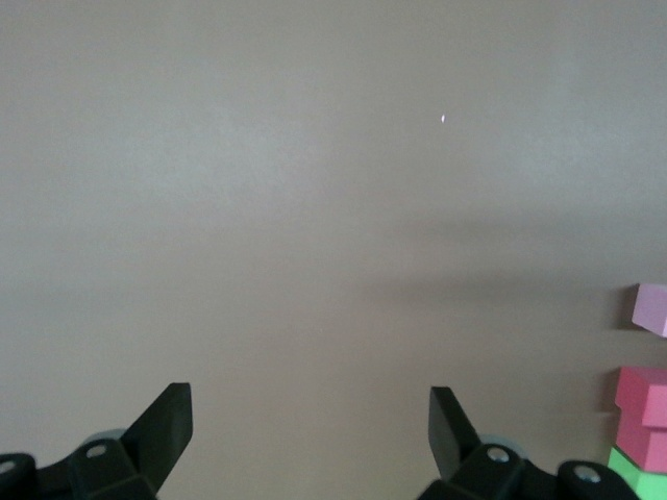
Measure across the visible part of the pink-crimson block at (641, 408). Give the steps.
True span ≈ 13.7 cm
Edges: (641, 368), (641, 468)
Span in pixels = 468 - 368 = 100 px
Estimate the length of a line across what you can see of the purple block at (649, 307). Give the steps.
True span ≈ 6.6 cm
Edges: (649, 284), (649, 330)
Span in pixels = 330 - 284 = 46 px
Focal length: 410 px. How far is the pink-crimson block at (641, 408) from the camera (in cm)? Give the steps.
Distance = focal length * true span / span in pixels = 410 * 13.7 / 100 = 56.2 cm
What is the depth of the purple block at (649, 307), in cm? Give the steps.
Distance = focal length * true span / span in pixels = 410 * 6.6 / 46 = 58.8 cm
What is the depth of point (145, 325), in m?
0.616
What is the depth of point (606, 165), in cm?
55.5
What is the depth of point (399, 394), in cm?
62.1
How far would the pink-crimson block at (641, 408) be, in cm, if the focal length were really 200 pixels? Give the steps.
Distance = focal length * true span / span in pixels = 200 * 13.7 / 100 = 27.4 cm
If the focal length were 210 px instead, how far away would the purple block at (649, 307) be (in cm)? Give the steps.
Distance = focal length * true span / span in pixels = 210 * 6.6 / 46 = 30.1 cm
